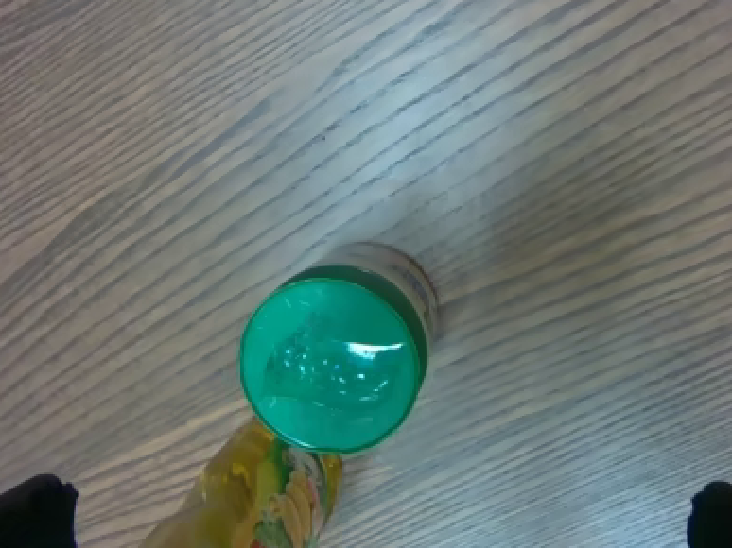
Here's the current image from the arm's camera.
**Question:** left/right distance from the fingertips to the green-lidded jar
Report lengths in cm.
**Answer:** left: 2.0 cm

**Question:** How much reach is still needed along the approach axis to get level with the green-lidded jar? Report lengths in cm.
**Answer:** about 11.2 cm

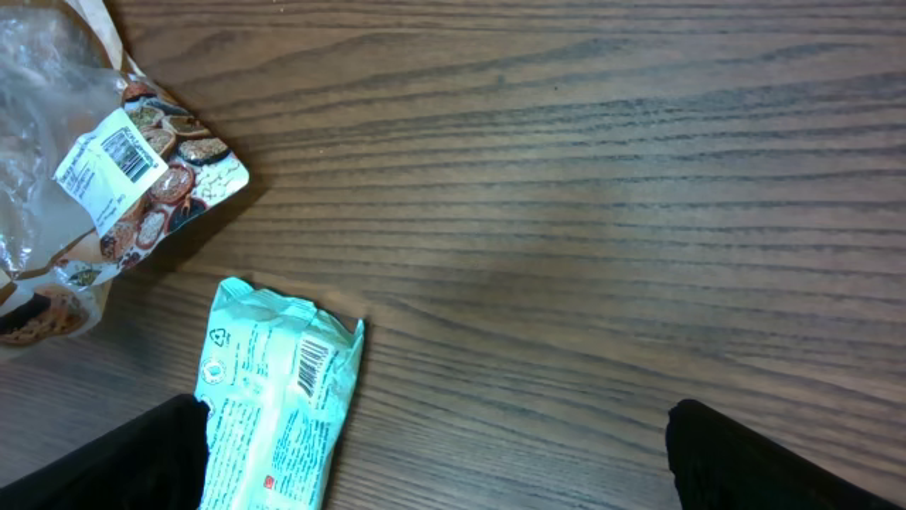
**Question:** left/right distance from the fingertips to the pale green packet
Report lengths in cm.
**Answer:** left: 7.8 cm

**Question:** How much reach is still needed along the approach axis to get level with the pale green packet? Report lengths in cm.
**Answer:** about 9.6 cm

